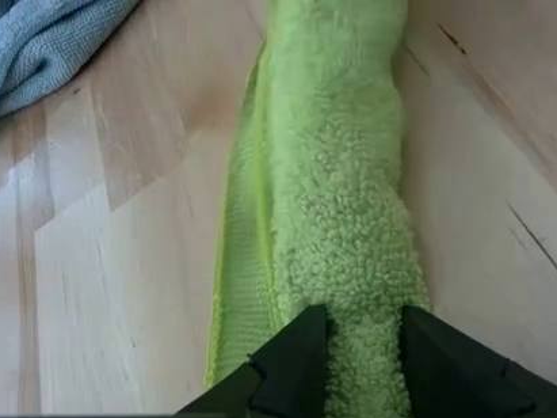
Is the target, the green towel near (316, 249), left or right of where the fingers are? Left.
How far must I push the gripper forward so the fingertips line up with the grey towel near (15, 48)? Around 10.9 centimetres.
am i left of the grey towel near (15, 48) Nope.
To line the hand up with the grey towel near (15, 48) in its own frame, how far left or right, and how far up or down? Left by 14.5 centimetres / up by 7.3 centimetres.
